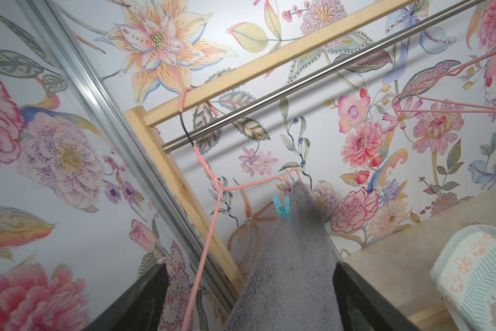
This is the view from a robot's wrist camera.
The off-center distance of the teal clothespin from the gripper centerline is 5.3 centimeters right.
